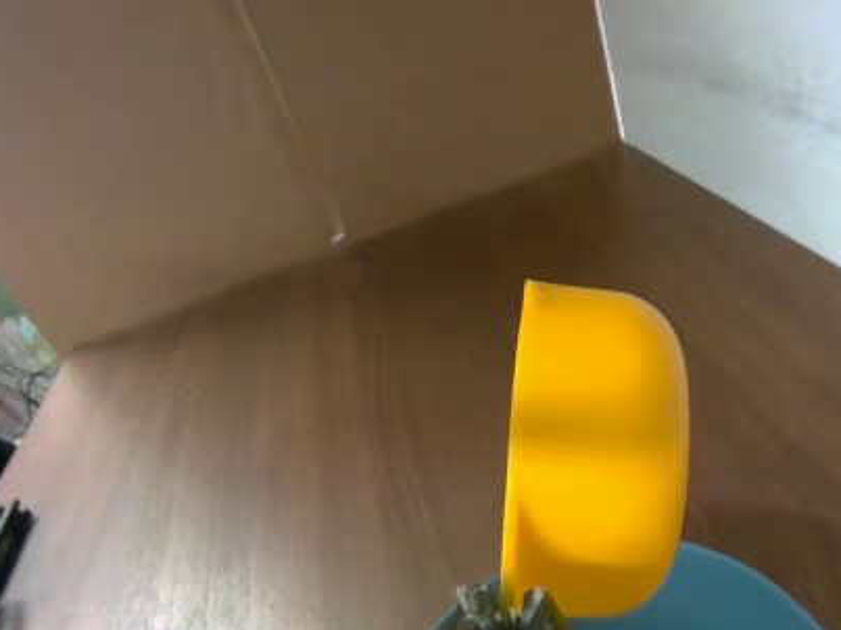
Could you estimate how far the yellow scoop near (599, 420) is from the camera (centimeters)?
10.9 cm
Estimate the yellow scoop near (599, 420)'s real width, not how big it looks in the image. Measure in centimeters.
3.0 cm
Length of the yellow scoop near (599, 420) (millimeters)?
57 mm
